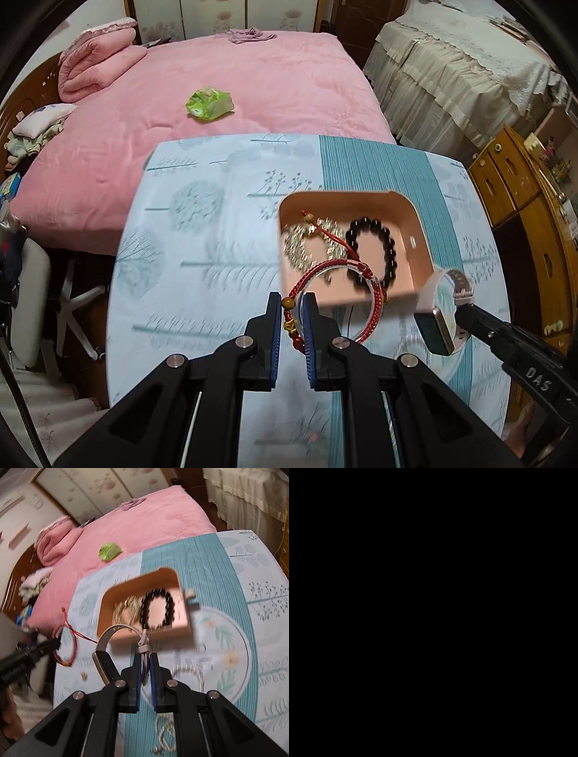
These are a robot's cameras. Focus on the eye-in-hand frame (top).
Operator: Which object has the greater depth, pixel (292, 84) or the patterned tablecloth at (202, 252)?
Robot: pixel (292, 84)
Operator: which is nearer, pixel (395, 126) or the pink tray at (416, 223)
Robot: the pink tray at (416, 223)
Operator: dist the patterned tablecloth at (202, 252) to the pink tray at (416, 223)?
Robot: 0.273 meters
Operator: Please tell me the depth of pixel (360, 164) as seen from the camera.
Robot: 0.339 meters
